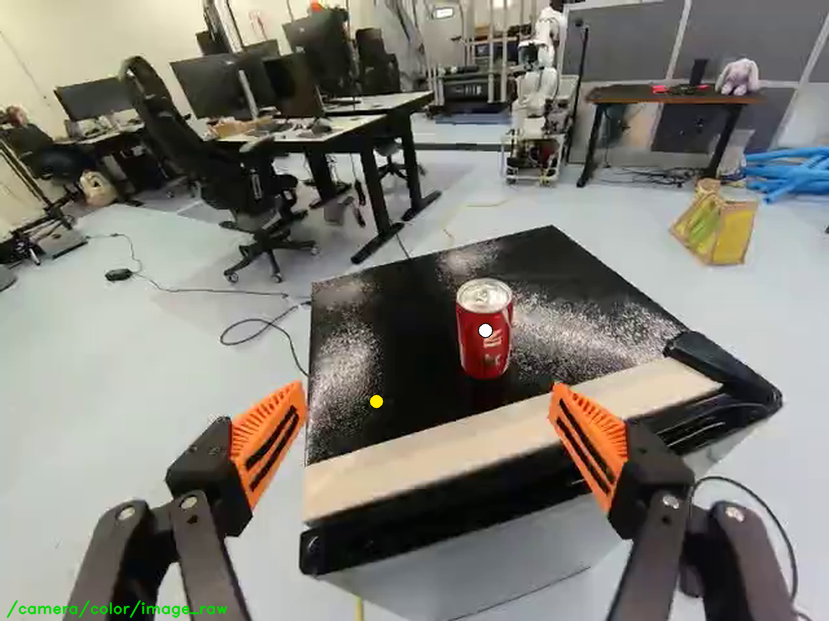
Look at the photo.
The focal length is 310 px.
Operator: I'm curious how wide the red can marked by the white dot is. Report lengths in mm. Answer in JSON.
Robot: {"result_mm": 55}
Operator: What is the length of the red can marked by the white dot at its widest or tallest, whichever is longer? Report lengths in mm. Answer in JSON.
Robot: {"result_mm": 115}
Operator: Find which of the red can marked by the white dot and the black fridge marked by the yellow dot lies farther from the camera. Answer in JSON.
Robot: {"result": "black fridge"}
